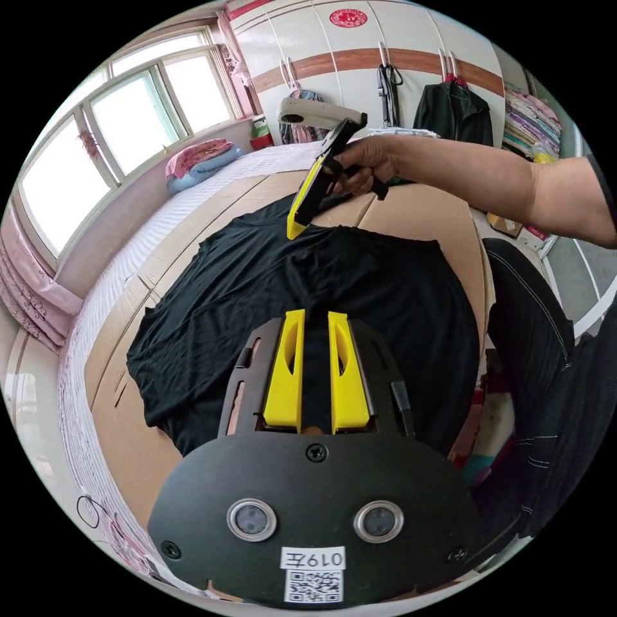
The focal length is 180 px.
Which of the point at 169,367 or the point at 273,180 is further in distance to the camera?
the point at 273,180

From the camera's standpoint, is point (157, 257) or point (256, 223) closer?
point (256, 223)

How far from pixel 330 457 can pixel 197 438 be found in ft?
1.04

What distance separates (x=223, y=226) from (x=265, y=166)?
2.732 feet

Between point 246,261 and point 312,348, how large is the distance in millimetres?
278

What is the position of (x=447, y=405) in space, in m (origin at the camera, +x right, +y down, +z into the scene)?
(0.192, 0.131, 0.190)

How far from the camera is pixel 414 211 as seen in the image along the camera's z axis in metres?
0.40

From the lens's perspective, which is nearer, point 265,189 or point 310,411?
point 310,411

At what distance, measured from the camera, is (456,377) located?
20.5 cm

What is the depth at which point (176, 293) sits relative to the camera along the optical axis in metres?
0.43

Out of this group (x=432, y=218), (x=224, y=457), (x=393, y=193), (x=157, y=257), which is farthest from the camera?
(x=157, y=257)

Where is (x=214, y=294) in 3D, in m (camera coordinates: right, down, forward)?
(-0.222, -0.043, 0.387)

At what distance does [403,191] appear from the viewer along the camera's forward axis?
0.45 meters

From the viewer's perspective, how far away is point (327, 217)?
44.1cm

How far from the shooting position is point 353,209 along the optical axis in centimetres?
44.2

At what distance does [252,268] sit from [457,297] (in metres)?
0.42

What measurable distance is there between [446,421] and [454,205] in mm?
585

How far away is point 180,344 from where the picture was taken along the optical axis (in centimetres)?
34.0

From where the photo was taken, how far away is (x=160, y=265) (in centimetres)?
57.6

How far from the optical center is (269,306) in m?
0.33

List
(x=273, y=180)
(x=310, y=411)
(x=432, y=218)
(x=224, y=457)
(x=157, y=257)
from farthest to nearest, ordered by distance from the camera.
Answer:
(x=273, y=180), (x=157, y=257), (x=432, y=218), (x=310, y=411), (x=224, y=457)

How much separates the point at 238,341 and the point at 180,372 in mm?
154

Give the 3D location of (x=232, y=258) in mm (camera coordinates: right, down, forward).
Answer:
(-206, -142, 440)
